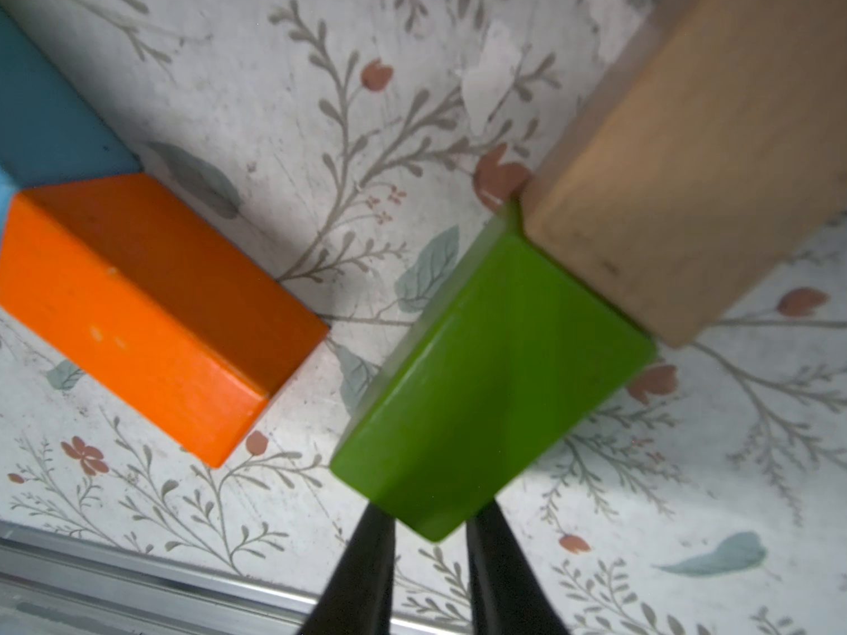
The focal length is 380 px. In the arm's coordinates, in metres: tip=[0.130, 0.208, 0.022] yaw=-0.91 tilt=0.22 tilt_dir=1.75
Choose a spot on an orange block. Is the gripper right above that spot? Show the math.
Orange block: at (129, 284)
Going straight down, the gripper lands at: (437, 507)
Error right in the image ≈ -0.057 m
Error up in the image ≈ 0.057 m
Image right, in the arm's axes = (cos(yaw), sin(yaw)) = (cos(-0.91), sin(-0.91)) = (0.614, -0.790)
Image up, in the arm's axes = (-sin(yaw), cos(yaw)) = (0.790, 0.614)
Move = error right × image right + error up × image up = -0.057 × (0.614, -0.790) + 0.057 × (0.790, 0.614) = (0.010, 0.080) m
Target = tip + move = (0.130, 0.208) + (0.010, 0.080) = (0.140, 0.288) m
Distance to move = √(0.010² + 0.080²) = 0.081 m
Lined up (within 0.02 m)? 0.081 ≥ 0.02, so no
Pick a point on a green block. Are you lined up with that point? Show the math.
Green block: at (517, 352)
Going straight down, the gripper lands at: (437, 507)
Error right in the image ≈ 0.016 m
Error up in the image ≈ 0.051 m
Image right, in the arm's axes = (cos(yaw), sin(yaw)) = (cos(-0.91), sin(-0.91)) = (0.614, -0.790)
Image up, in the arm's axes = (-sin(yaw), cos(yaw)) = (0.790, 0.614)
Move = error right × image right + error up × image up = 0.016 × (0.614, -0.790) + 0.051 × (0.790, 0.614) = (0.050, 0.019) m
Target = tip + move = (0.130, 0.208) + (0.050, 0.019) = (0.180, 0.227) m
Distance to move = √(0.050² + 0.019²) = 0.053 m
Lined up (within 0.02 m)? 0.053 ≥ 0.02, so no
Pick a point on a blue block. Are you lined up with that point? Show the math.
Blue block: at (10, 130)
Going straight down, the gripper lands at: (437, 507)
Error right in the image ≈ -0.084 m
Error up in the image ≈ 0.083 m
Image right, in the arm's axes = (cos(yaw), sin(yaw)) = (cos(-0.91), sin(-0.91)) = (0.614, -0.790)
Image up, in the arm's axes = (-sin(yaw), cos(yaw)) = (0.790, 0.614)
Move = error right × image right + error up × image up = -0.084 × (0.614, -0.790) + 0.083 × (0.790, 0.614) = (0.014, 0.117) m
Target = tip + move = (0.130, 0.208) + (0.014, 0.117) = (0.144, 0.325) m
Distance to move = √(0.014² + 0.117²) = 0.118 m
Lined up (within 0.02 m)? 0.118 ≥ 0.02, so no
